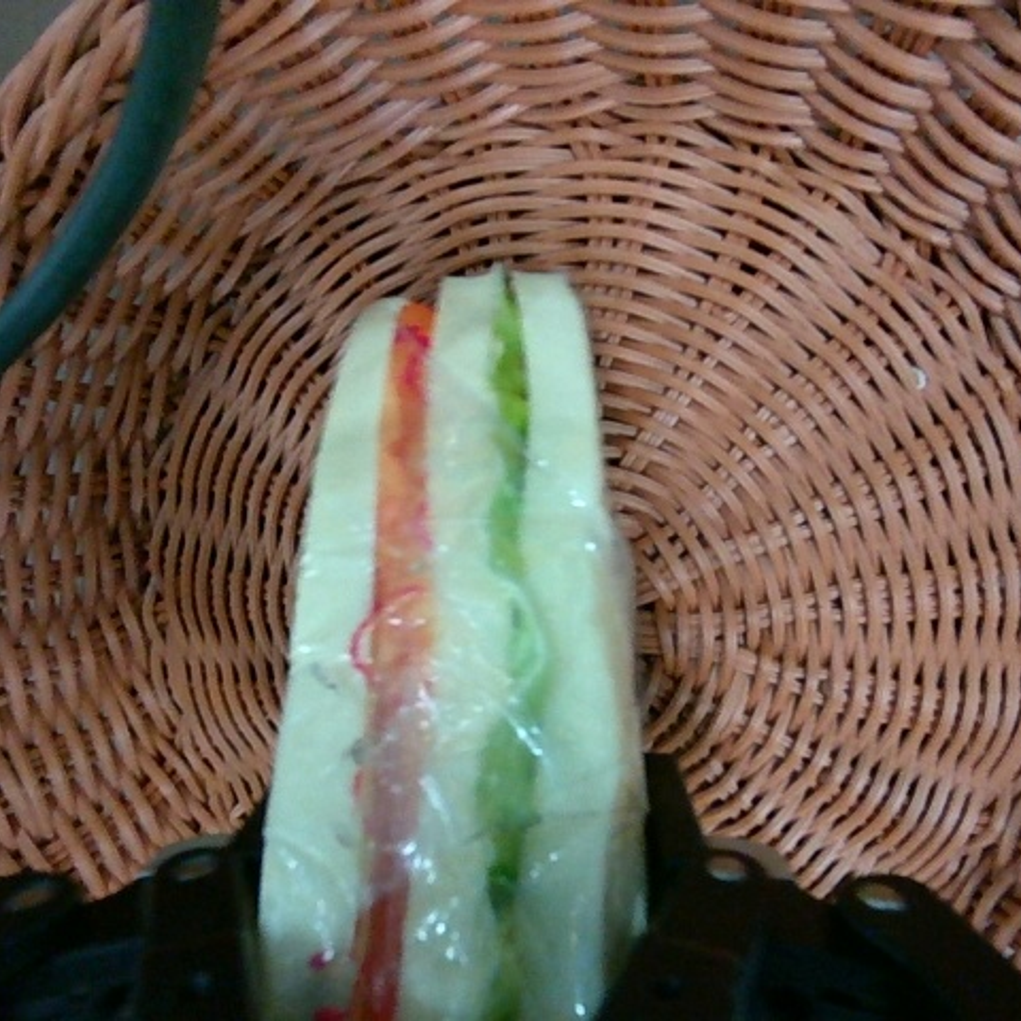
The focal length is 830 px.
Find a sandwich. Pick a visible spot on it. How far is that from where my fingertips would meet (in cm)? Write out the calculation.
Where the fingertips would meet: pixel (486, 785), depth: about 16.3 cm
Sandwich: pixel (447, 703), depth: about 11.9 cm
Forward = object depth - fingertip depth = 11.9 - 16.3 = -4.4 cm
Right of the fingertips: about -0.2 cm
Down from the fingertips: about -2.6 cm
Straight-line distance = sqrt(forward^2 + right^2 + down^2) = sqrt((-4.4)^2 + (-0.2)^2 + (-2.6)^2) = 5.1 cm
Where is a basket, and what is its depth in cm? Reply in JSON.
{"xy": [883, 534], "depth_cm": 17.7}
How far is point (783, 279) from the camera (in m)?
0.172
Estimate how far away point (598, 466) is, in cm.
14.4
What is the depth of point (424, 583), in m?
0.126
